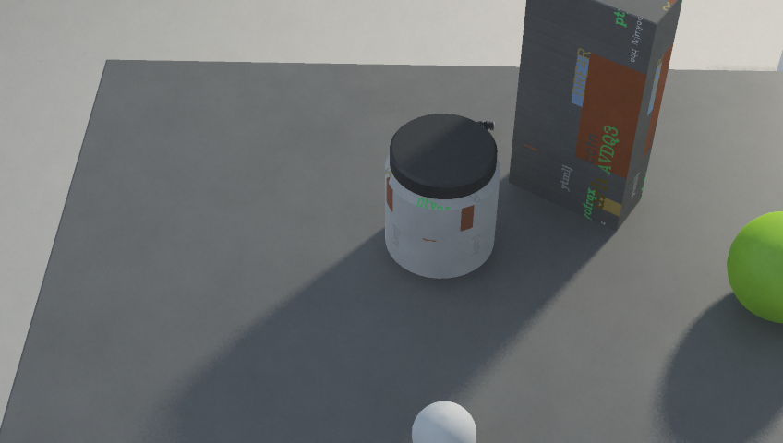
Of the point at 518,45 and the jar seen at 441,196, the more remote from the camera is the point at 518,45.
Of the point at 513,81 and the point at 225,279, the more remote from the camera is the point at 513,81.
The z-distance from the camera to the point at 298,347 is 83.7 centimeters.
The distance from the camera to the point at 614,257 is 89.3 centimeters.
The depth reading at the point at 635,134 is 84.1 centimeters.
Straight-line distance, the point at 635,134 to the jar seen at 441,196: 14.0 centimeters.
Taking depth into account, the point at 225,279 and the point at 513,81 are 30.6 centimeters apart.
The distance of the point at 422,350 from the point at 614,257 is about 16.2 centimeters.
